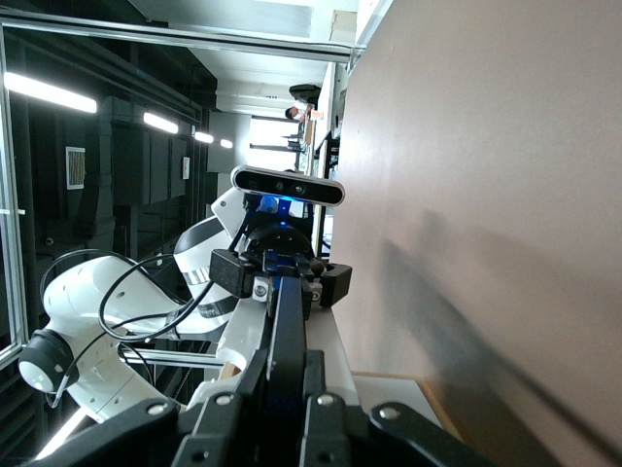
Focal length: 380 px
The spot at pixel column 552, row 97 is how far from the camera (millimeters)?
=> The spot at pixel column 552, row 97 appears at a camera distance of 225 mm.
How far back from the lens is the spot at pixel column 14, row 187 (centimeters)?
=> The spot at pixel column 14, row 187 appears at a camera distance of 131.7 cm.
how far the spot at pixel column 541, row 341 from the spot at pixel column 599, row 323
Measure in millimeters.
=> As the crow flies, the spot at pixel column 541, row 341 to the spot at pixel column 599, row 323 is 44 mm.
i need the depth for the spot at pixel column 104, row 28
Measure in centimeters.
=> The distance between the lens and the spot at pixel column 104, row 28 is 119.8 cm.
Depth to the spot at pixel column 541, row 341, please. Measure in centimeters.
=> From the lens, the spot at pixel column 541, row 341 is about 21.7 cm away.
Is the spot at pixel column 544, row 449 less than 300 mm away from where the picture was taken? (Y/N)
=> Y
